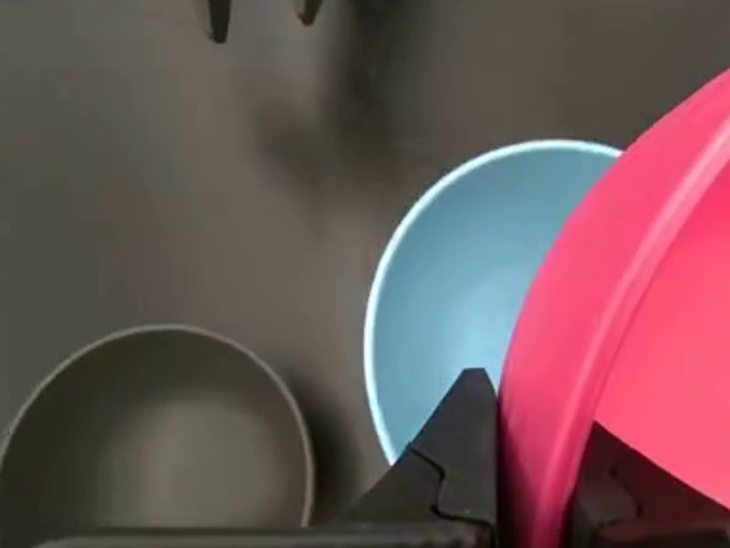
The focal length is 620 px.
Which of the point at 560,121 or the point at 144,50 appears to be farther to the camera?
the point at 144,50

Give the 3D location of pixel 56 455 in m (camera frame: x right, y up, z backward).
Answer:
(-0.153, -0.091, -0.328)

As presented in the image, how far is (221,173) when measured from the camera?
0.42 meters

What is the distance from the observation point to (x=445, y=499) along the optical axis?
61 millimetres

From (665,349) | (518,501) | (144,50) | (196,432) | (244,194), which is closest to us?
(518,501)

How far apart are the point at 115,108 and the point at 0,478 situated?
252 mm

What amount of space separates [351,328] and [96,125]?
0.748 ft

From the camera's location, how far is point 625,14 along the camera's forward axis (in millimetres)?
407

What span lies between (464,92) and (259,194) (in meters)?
0.15

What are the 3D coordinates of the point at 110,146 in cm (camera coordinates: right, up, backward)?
(-16.8, 8.5, -44.0)

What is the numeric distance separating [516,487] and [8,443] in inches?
11.93

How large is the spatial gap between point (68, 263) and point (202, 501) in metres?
0.18

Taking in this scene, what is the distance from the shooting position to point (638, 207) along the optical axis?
7.1 centimetres

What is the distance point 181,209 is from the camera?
418 mm

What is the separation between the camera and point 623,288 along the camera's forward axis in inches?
2.48

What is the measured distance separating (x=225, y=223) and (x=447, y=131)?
0.507 ft

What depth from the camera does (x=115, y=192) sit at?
429 millimetres

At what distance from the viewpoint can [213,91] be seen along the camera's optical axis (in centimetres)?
43.9

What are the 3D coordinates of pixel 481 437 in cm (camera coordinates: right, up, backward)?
(1.5, -2.0, -7.6)

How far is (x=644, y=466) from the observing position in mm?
65

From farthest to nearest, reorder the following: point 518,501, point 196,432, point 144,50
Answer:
point 144,50, point 196,432, point 518,501

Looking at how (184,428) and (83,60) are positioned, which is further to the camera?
(83,60)

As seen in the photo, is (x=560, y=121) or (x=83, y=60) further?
(x=83, y=60)
